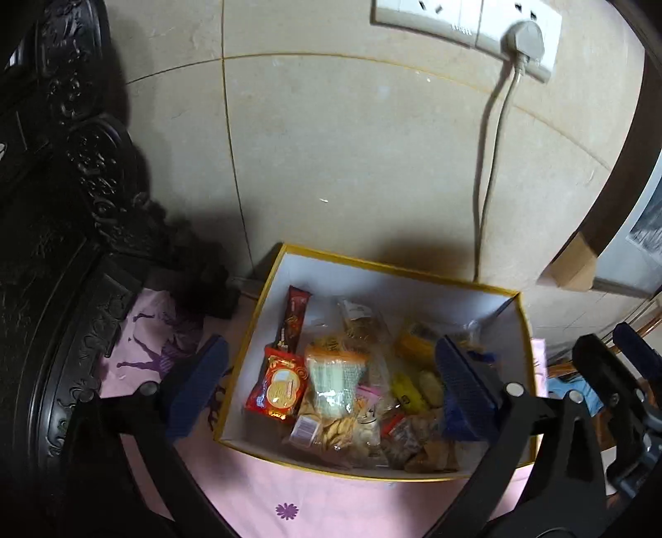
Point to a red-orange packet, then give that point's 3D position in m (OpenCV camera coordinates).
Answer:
(278, 389), at (-0.056, 0.136, 0.247)

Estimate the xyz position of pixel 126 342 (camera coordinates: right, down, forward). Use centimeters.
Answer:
(-32.8, 12.6, 29.7)

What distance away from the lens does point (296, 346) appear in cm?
32.1

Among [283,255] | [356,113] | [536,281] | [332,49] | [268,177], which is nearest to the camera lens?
[332,49]

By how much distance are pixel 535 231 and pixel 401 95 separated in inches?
9.93

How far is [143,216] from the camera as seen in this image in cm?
21.0

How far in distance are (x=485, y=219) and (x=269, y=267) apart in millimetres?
308

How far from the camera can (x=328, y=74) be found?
0.562 feet

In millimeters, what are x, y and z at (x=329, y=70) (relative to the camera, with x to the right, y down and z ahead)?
(-1, -162, 168)

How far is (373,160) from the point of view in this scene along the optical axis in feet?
0.765

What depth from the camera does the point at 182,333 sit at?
32.6cm

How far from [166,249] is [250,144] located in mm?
155

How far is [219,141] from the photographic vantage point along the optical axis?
0.749ft

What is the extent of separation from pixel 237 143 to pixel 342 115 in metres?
0.111

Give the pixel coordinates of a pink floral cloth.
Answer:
(297,496)

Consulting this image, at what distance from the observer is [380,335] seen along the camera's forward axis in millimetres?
324

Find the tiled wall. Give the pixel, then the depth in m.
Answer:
(351, 165), 0.240 m

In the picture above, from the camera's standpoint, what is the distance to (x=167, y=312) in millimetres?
341

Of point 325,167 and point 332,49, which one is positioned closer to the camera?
point 332,49

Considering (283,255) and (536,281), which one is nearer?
(283,255)

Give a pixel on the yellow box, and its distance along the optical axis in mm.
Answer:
(374, 475), 162 mm
